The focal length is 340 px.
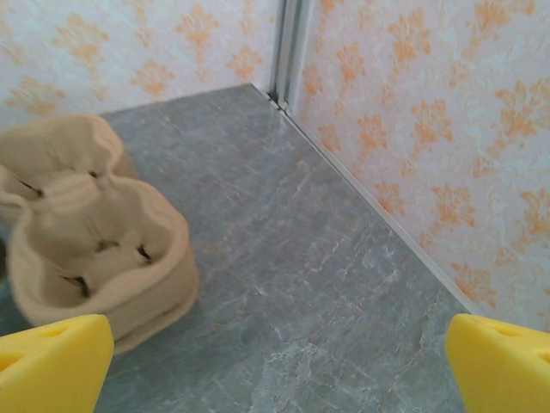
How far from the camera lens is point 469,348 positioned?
0.08m

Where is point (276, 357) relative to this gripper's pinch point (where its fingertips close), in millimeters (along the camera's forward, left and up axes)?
(184, 2, -92)

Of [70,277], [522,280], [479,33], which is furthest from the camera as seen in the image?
[522,280]

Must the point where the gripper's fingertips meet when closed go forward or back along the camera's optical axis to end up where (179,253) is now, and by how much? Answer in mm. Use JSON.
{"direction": "forward", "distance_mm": 119}

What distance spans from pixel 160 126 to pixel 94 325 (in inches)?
16.19

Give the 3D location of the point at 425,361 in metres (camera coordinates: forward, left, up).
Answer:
(0.289, -0.128, -0.137)

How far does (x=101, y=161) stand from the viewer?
0.988 feet

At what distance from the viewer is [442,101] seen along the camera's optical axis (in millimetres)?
342

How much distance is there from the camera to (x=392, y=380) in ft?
0.90

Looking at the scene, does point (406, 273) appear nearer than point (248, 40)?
Yes

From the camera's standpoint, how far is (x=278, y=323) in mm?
296

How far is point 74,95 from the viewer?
42.9cm

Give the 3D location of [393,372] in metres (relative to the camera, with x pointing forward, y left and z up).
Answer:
(0.280, -0.096, -0.141)

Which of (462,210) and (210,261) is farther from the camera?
(462,210)

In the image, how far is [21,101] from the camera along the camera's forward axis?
1.323 feet

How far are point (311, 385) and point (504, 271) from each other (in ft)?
0.76

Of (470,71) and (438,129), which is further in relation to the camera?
(438,129)

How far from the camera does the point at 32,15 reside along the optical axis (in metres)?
0.35

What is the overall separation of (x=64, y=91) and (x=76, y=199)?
10.07 inches

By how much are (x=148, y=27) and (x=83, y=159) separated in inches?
8.06

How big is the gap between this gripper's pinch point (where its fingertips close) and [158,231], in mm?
163

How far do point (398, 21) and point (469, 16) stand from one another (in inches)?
3.19

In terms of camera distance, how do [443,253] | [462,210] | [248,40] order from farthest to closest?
[248,40] > [443,253] > [462,210]

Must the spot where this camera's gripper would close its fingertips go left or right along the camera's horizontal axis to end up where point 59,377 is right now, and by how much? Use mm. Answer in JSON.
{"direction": "left", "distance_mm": 48}

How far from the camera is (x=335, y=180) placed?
42.6 cm

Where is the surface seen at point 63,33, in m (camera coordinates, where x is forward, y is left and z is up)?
(0.380, 0.246, 0.193)

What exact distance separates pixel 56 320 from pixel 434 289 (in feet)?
1.05
